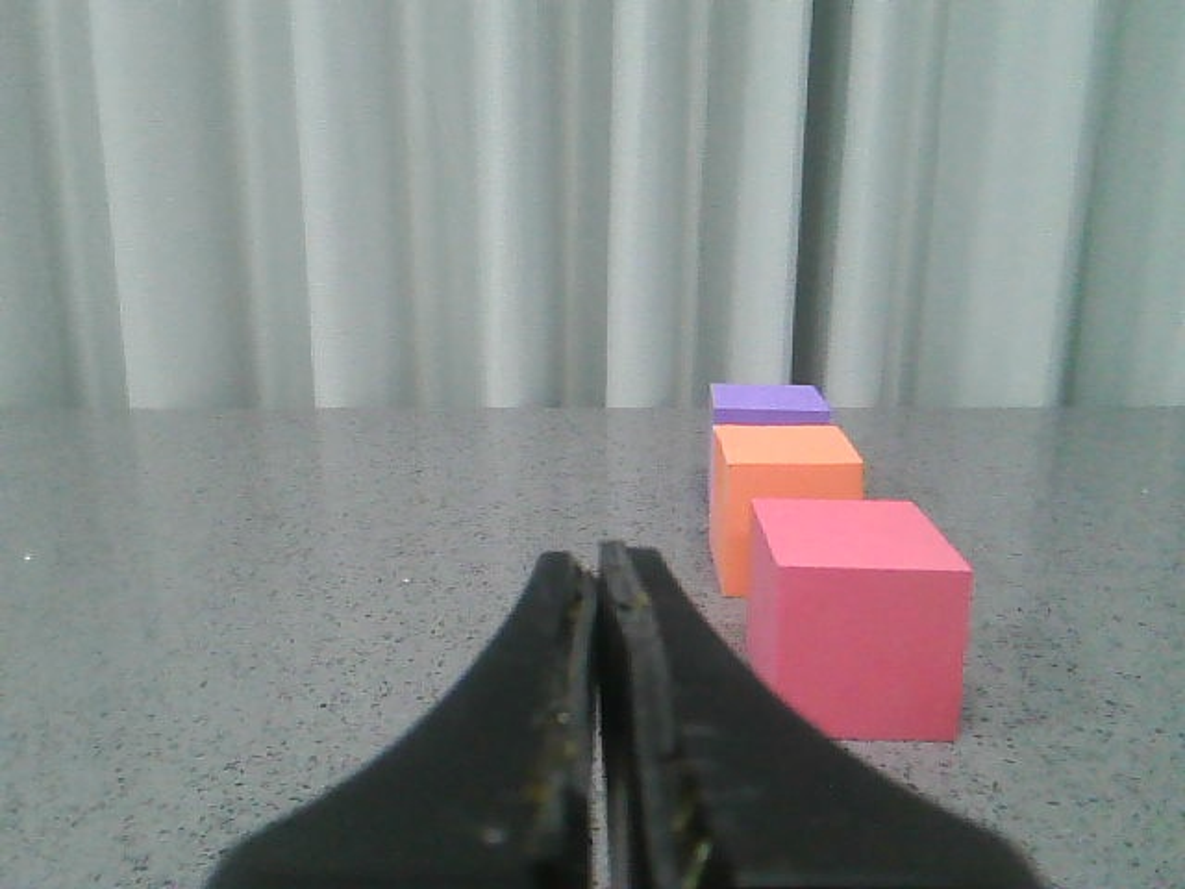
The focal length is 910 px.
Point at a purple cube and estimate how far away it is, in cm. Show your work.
Pixel: (737, 406)
Edge pixels: (711, 403), (828, 406)
Span in pixels = √((828 - 711)² + (406 - 403)²) = 117 px
Actual span ≈ 6.2 cm
Depth = focal length · actual span / span in pixels = 910 · 6.2 / 117 = 48.2 cm
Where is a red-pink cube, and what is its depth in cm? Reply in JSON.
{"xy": [861, 588], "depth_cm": 28.6}
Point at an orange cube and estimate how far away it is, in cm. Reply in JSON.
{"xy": [760, 462], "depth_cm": 38.8}
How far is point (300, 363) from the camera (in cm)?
74.2
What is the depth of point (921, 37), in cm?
68.2
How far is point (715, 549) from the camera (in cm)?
43.1
